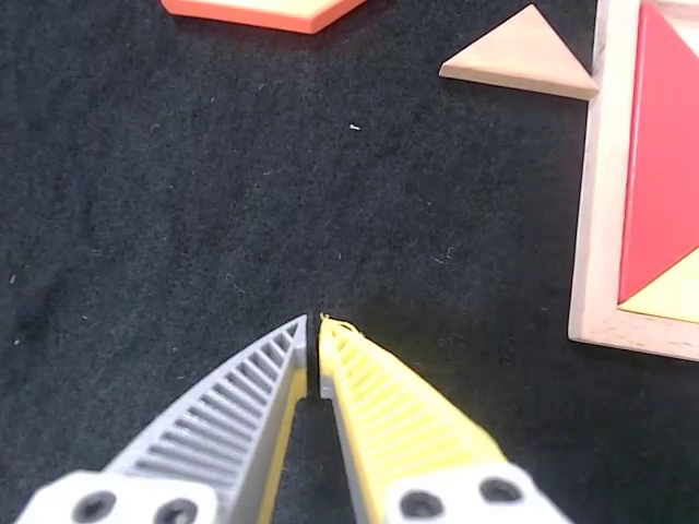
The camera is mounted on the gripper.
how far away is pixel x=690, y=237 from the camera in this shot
approximately 14.7 centimeters
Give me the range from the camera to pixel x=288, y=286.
approximately 15.2 centimeters
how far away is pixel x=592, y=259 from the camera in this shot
approximately 14.8 centimeters
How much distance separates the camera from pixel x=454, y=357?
approximately 14.8 centimeters
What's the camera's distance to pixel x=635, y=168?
approximately 15.2 centimeters
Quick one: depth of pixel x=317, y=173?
approximately 15.7 centimeters
